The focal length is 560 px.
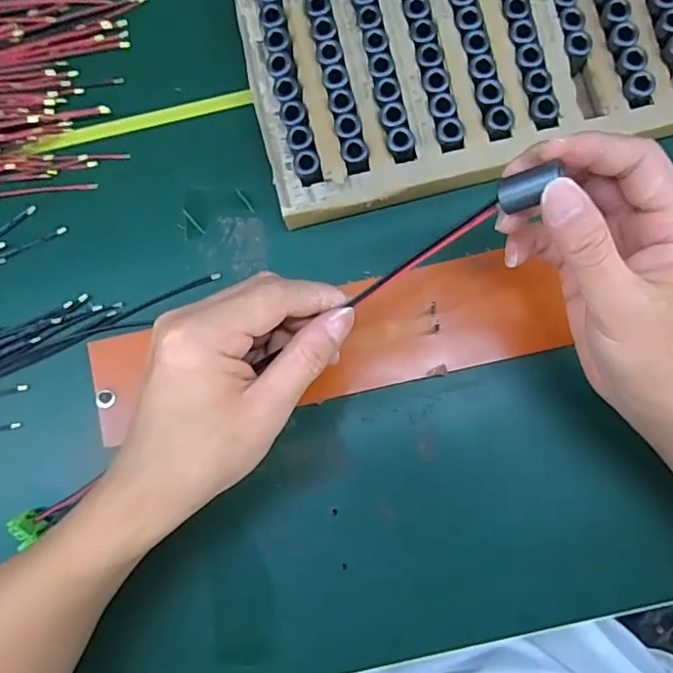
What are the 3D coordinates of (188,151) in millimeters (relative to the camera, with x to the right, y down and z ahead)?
(-101, -128, 401)

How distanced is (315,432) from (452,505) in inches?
4.19

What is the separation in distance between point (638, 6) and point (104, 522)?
0.44 meters

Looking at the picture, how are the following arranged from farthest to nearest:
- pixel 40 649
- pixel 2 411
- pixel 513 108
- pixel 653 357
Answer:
1. pixel 2 411
2. pixel 513 108
3. pixel 40 649
4. pixel 653 357

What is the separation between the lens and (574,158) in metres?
0.24

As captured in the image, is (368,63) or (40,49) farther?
(40,49)

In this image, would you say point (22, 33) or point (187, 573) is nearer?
point (187, 573)

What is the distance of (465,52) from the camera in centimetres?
36.0

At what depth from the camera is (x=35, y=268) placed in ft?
1.33

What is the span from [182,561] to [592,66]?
421 millimetres

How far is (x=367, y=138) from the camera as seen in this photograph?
365 mm

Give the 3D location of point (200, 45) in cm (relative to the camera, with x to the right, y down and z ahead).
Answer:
(-9.6, -21.1, 41.8)

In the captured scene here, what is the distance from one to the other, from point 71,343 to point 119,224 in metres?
0.09

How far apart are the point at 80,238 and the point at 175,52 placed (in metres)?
0.15

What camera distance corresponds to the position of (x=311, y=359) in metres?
0.28

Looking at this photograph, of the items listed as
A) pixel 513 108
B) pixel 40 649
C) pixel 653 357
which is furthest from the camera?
pixel 513 108

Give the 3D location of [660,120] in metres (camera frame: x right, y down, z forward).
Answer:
(0.215, -0.142, 0.353)

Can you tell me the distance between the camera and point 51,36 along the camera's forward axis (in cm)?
42.5

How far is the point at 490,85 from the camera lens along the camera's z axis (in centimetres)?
35.4

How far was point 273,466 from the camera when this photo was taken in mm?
367

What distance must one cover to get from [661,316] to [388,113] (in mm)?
211

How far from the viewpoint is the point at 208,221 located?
0.40 m

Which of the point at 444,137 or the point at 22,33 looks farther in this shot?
the point at 22,33
